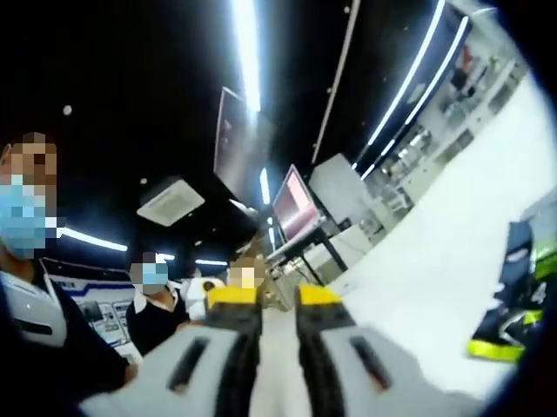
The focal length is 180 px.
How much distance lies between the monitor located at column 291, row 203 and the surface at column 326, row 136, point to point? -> 3.8 meters
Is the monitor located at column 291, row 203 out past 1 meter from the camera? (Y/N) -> N
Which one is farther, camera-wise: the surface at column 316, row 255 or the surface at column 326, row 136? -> The surface at column 326, row 136
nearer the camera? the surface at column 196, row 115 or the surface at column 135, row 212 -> The surface at column 196, row 115
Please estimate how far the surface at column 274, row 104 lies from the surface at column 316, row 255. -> 2.2 meters
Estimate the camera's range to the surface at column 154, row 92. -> 1.3 meters
